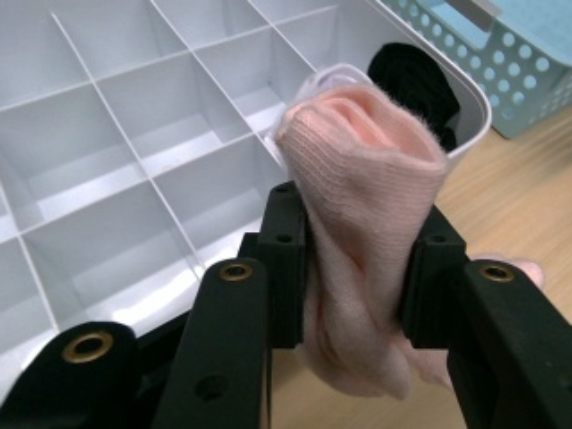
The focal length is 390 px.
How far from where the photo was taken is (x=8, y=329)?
213mm

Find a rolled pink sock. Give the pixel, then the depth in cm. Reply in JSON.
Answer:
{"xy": [360, 206], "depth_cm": 7.9}

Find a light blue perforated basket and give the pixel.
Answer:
(565, 54)

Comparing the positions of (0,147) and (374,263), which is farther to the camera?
(0,147)

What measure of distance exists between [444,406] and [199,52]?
10.16 inches

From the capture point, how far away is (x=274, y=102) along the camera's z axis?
1.014ft

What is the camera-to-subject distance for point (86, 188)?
10.26 inches

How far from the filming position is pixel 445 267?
0.078 metres

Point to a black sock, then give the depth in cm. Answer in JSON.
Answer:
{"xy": [413, 75], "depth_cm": 22.8}

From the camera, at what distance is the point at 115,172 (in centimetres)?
26.8

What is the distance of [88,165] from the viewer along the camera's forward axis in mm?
269

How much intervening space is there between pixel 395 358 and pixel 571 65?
9.69 inches

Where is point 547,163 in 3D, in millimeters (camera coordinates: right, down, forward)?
(213, -41, 297)

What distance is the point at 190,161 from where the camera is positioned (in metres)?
0.210

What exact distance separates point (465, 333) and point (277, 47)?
0.253 metres

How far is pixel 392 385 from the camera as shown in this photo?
0.301 feet

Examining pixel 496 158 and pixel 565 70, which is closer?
pixel 565 70

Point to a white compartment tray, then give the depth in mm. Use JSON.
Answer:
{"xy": [47, 142], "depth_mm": 248}

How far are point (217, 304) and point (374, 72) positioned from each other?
0.209m

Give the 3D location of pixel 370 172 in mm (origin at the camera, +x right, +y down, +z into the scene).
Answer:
(17, -8, 75)

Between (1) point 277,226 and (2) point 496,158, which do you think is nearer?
(1) point 277,226
